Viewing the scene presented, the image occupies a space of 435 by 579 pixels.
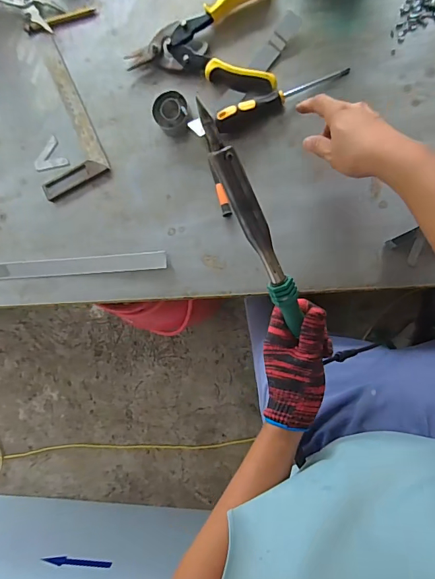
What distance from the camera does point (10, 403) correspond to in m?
1.543

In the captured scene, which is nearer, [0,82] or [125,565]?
[0,82]

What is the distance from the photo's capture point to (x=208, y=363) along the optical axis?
4.541ft

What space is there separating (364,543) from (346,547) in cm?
1.4

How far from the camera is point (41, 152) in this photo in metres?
0.692

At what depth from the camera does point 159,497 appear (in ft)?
4.629

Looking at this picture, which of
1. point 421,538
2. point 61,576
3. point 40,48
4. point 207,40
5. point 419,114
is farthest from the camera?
point 61,576

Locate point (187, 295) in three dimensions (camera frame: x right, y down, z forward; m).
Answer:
(-0.043, 0.016, 0.639)

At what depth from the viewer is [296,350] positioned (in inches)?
17.13

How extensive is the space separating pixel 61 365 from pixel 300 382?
4.173 feet

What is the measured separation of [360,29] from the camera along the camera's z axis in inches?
23.77

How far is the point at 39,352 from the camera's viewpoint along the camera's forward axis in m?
1.507

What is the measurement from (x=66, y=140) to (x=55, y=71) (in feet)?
0.360

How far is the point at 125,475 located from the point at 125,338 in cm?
50.5

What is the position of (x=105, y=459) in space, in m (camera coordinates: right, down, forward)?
(-0.405, 0.640, 1.464)

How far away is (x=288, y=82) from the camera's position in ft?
2.023

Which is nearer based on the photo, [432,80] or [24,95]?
[432,80]

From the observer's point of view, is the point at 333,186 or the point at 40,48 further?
the point at 40,48

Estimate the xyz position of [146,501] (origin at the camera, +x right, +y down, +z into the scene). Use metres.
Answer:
(-0.251, 0.782, 1.416)

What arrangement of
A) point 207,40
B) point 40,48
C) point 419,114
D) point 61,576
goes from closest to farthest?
point 419,114
point 207,40
point 40,48
point 61,576

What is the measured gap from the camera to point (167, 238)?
2.119 feet

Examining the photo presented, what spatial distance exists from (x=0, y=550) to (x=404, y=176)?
1.517m

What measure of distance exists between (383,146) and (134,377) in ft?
4.004
